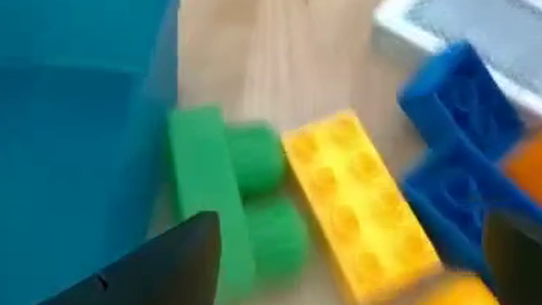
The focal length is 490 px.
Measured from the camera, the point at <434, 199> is 17.1 cm away.
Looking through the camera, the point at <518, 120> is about 19.2 cm away.
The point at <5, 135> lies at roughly 20.0 cm from the camera.
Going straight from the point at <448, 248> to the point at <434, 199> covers 1.7 cm.
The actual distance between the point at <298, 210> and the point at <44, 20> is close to 12.9 cm.
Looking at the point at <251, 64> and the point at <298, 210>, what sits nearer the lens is the point at <298, 210>.
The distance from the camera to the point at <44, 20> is 20.5 cm.
